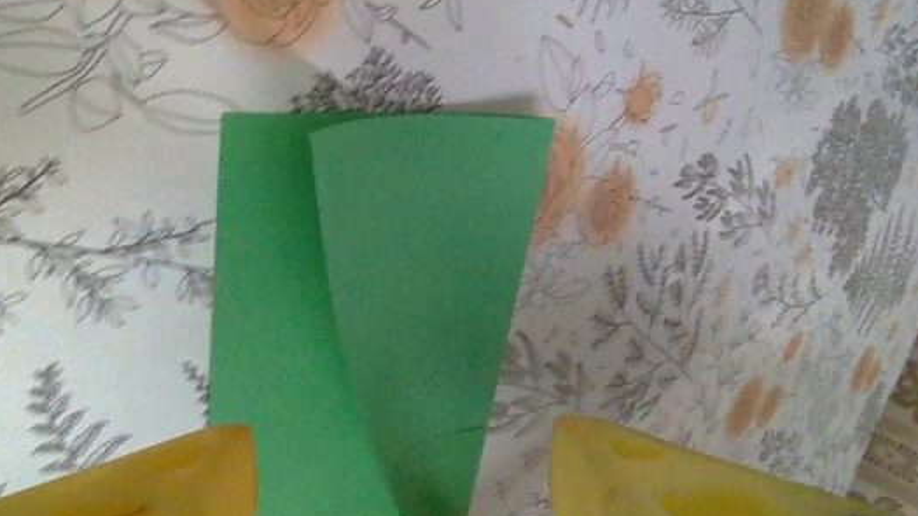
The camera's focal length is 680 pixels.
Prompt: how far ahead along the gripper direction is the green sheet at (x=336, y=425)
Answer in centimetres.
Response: Measured along the approach axis, the fingertips are short of the green sheet at (x=336, y=425) by 6.9 cm.

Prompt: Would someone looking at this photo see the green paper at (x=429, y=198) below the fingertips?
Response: No.

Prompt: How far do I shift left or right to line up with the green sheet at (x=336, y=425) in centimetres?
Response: To line the gripper up with the green sheet at (x=336, y=425), it needs to move 1.7 cm left.

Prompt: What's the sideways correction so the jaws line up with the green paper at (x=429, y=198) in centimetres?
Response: To be in line with the green paper at (x=429, y=198), the fingertips should slide 0.8 cm right.

